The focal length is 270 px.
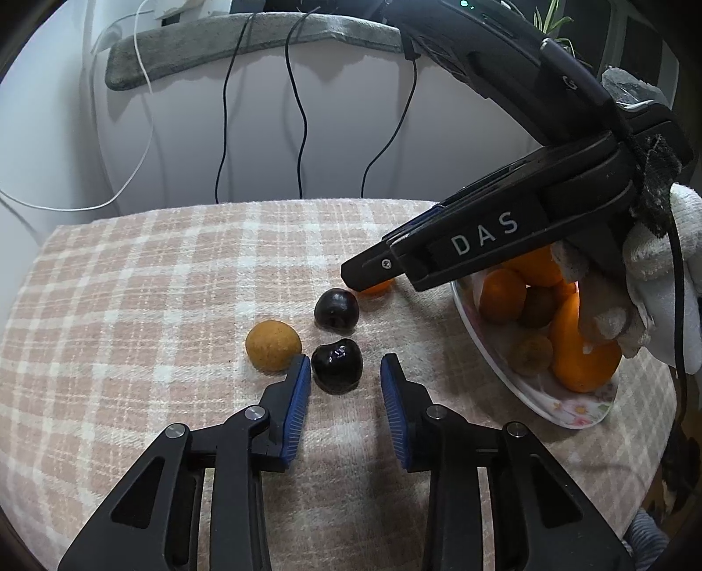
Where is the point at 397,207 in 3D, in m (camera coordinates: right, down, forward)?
(0.050, -0.082, 0.252)

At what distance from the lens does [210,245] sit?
0.178 metres

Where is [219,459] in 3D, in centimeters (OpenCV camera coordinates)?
(-3.2, 4.2, 5.3)

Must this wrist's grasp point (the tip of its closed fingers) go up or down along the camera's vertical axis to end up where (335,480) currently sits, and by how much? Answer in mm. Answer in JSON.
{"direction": "down", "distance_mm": 51}

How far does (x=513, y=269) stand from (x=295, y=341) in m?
0.145

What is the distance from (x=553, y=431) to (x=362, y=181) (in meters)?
0.432

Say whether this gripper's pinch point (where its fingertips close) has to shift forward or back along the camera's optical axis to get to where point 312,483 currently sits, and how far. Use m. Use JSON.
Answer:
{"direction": "back", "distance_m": 0.032}

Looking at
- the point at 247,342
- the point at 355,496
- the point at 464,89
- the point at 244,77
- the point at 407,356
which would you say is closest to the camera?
the point at 355,496

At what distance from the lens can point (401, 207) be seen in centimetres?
25.3

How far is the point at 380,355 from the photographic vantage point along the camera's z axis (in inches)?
5.86

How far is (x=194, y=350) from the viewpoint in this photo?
5.09 inches

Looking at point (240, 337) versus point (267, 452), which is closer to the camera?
point (267, 452)

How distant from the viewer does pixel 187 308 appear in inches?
5.70

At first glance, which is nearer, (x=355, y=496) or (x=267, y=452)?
(x=267, y=452)

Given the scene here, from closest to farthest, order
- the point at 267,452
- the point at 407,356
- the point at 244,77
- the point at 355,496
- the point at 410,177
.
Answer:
the point at 267,452 → the point at 355,496 → the point at 407,356 → the point at 244,77 → the point at 410,177

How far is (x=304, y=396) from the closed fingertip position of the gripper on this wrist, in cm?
3.4

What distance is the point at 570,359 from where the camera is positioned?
0.395ft

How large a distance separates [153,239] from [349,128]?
31.1cm

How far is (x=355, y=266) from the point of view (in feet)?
0.469

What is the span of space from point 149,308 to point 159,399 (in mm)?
61

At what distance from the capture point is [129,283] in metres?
0.145

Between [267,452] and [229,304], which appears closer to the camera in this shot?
[267,452]

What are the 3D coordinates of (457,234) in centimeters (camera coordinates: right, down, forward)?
(3.1, -1.6, 7.0)

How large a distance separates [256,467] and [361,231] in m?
0.189

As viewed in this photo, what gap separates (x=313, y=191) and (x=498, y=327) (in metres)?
0.362

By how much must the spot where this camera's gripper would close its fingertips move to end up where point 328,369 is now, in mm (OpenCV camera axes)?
(-8, 1, -9)

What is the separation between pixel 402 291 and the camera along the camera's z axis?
18.3 cm
